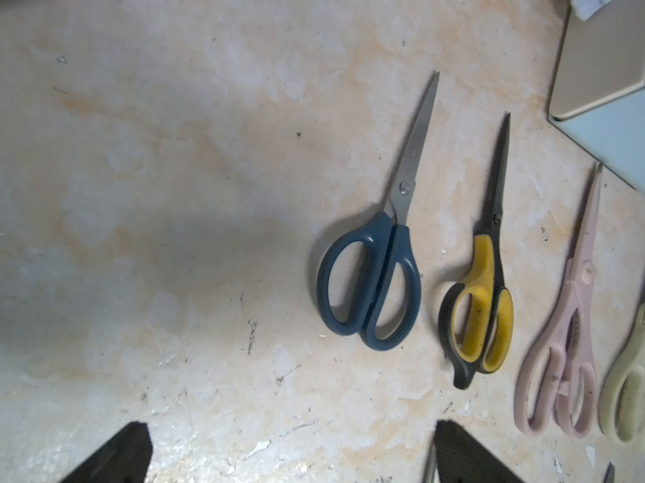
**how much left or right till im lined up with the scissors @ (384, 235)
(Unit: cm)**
right: 4.7 centimeters

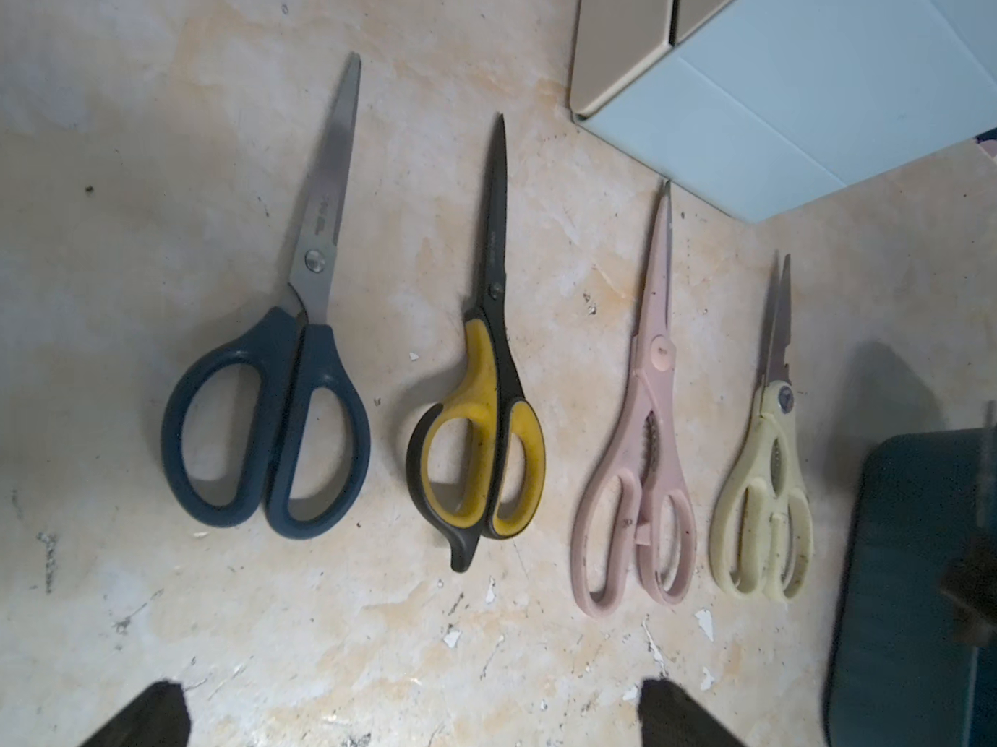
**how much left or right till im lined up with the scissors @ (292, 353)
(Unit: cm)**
left: 4.5 centimeters

